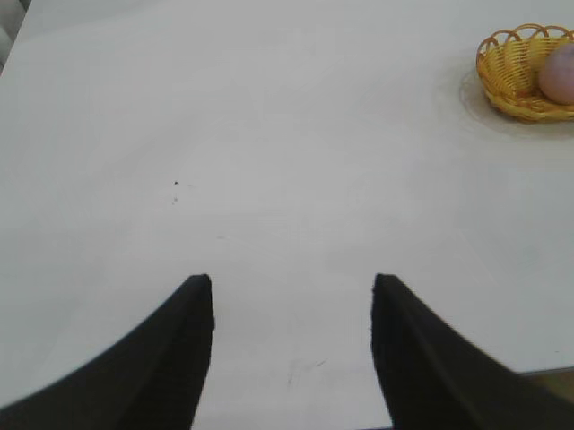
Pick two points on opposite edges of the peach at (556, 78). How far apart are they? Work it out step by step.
Actual size: about 4.9 cm
Endpoints: (556, 49), (556, 101)
Apparent size = 101 - 49 = 52 px
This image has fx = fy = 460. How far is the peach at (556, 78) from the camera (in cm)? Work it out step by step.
Depth = focal length * actual size / apparent size = 460 * 4.9 / 52 = 43.3 cm
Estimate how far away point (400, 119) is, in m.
0.474
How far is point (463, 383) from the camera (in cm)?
7.3
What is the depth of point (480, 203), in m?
0.404
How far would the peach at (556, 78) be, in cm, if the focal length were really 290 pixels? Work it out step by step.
Depth = focal length * actual size / apparent size = 290 * 4.9 / 52 = 27.3 cm
